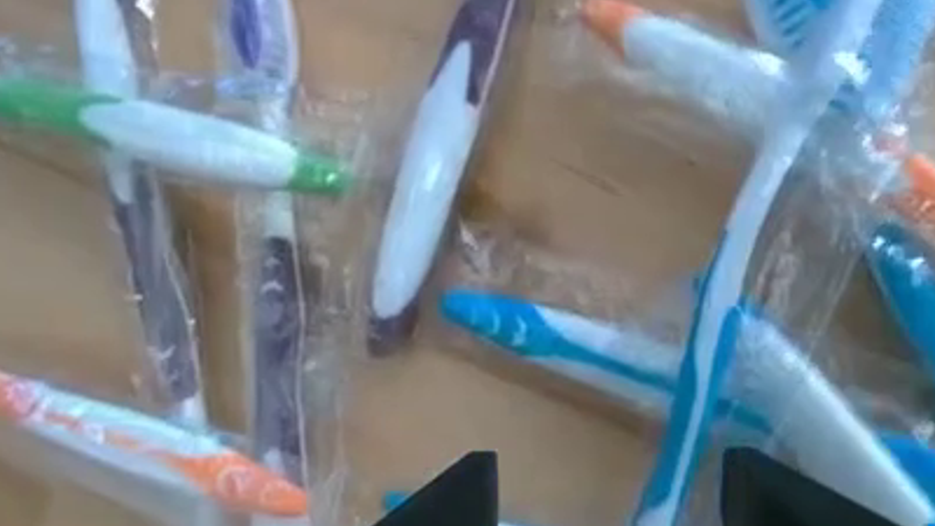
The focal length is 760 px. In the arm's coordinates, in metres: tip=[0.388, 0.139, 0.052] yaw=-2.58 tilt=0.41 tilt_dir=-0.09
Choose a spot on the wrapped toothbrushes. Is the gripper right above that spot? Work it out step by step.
Wrapped toothbrushes: pixel (725, 370)
Going straight down, the gripper lands at: (666, 427)
Error right in the picture ≈ 0.009 m
Error up in the picture ≈ 0.011 m
Picture right, in the arm's axes = (cos(yaw), sin(yaw)) = (cos(-2.58), sin(-2.58)) = (-0.846, -0.533)
Picture up, in the arm's axes = (-sin(yaw), cos(yaw)) = (0.533, -0.846)
Move = error right × picture right + error up × picture up = 0.009 × (-0.846, -0.533) + 0.011 × (0.533, -0.846) = (-0.002, -0.014) m
New position = tip + move = (0.388, 0.139) + (-0.002, -0.014) = (0.386, 0.125) m
Distance to move = √((-0.002)² + (-0.014)²) = 0.014 m
Lined up (within 0.02 m)? 0.014 < 0.02, so yes
